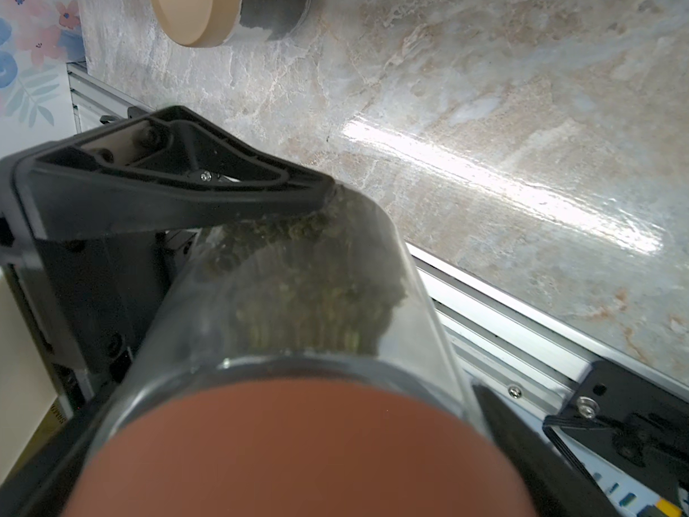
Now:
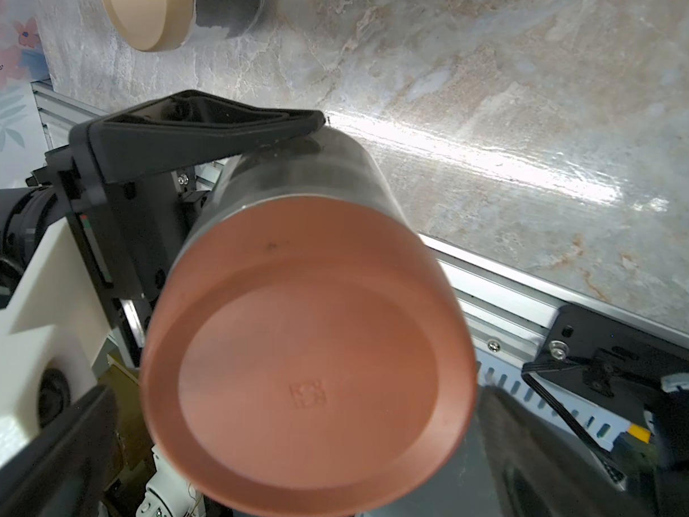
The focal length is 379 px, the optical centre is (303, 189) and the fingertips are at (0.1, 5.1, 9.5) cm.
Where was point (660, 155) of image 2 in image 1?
out of view
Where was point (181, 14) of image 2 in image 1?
[226, 13]
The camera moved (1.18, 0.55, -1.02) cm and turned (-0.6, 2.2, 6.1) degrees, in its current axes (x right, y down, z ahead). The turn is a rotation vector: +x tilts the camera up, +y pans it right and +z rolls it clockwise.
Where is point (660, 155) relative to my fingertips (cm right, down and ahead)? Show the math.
In image 1: out of view, so can't triangulate
Estimated depth: about 23.2 cm
Right of the camera: about 22.0 cm
Down from the camera: about -1.9 cm
Offset = (right, down, depth) - fingertips = (22.0, -1.9, 23.2) - (0.1, 5.1, 9.5) = (21.9, -7.0, 13.7) cm
If I closed now, would that point be between the fingertips? no
